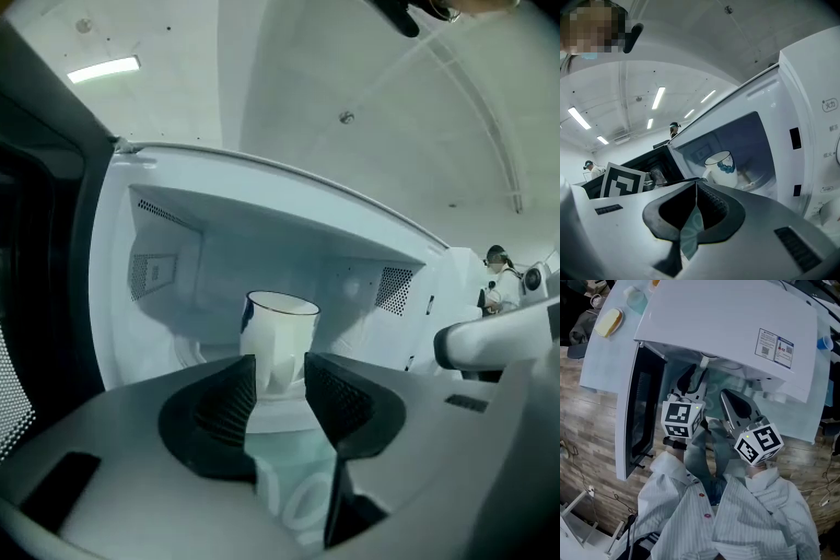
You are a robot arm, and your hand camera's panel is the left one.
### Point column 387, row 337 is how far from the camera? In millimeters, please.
181 mm

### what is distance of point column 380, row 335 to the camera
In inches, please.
7.5 in

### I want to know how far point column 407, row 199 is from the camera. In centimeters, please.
338.0 cm

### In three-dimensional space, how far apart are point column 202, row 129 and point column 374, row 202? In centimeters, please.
437.5 cm

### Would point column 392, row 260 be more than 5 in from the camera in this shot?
yes

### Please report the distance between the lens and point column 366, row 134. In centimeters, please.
201.2 cm

